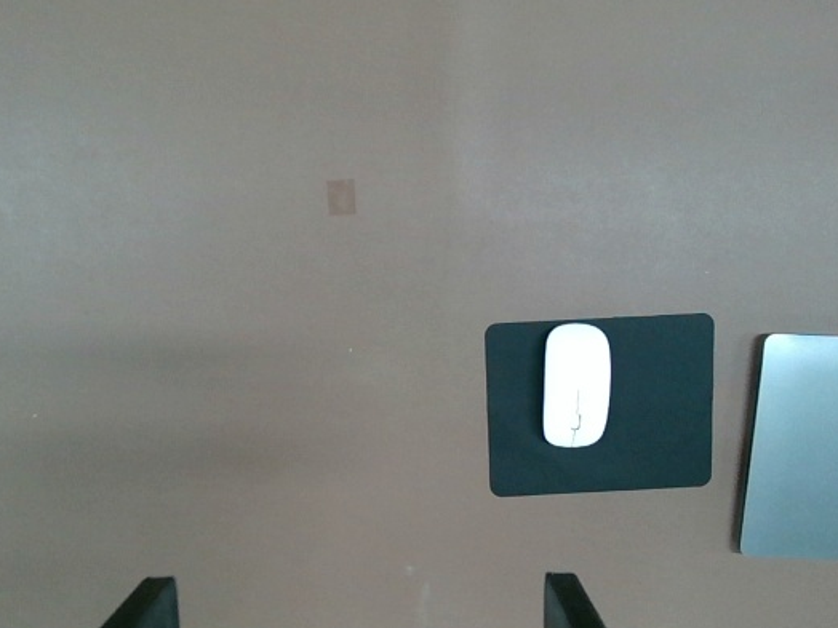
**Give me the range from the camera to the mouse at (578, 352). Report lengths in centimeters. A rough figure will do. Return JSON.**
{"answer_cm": 55}

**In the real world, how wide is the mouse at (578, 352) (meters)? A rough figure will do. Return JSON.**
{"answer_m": 0.06}

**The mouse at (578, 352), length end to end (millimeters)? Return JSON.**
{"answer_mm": 112}

